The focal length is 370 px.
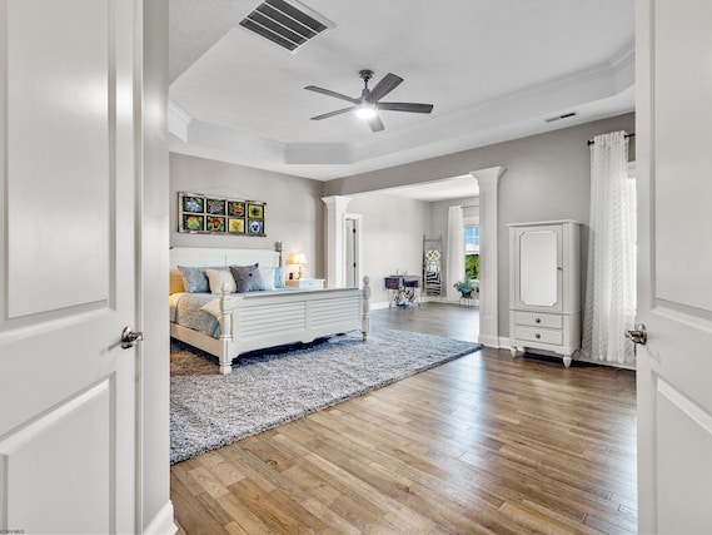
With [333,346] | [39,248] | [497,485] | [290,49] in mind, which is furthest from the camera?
[333,346]

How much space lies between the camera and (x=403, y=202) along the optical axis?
30.1 feet

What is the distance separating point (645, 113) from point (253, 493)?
219 centimetres

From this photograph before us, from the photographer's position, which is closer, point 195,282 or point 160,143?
point 160,143

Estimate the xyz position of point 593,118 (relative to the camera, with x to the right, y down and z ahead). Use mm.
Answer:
(2577, -1610, 3912)

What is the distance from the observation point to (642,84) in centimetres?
108

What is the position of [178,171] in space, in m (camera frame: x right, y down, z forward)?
(-2.57, -1.39, 5.46)

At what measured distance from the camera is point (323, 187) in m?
7.29

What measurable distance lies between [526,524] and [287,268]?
5.58m

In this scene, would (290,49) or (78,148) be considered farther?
(290,49)

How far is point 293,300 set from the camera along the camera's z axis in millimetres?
4287

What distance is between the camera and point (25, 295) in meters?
0.76

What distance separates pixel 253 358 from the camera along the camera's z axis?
13.7 feet

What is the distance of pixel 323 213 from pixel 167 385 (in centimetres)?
592

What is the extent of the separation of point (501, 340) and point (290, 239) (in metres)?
4.00

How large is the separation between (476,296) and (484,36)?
6.66m

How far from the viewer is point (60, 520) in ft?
2.78

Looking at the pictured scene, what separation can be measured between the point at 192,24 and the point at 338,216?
4.64 meters

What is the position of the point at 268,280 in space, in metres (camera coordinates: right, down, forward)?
(-1.25, 0.18, 5.37)

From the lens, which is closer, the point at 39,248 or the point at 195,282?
the point at 39,248

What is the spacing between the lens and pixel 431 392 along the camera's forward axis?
3.14 metres

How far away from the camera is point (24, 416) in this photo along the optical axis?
73 centimetres

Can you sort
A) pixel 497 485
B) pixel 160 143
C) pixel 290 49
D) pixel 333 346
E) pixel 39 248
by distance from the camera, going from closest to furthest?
1. pixel 39 248
2. pixel 160 143
3. pixel 497 485
4. pixel 290 49
5. pixel 333 346
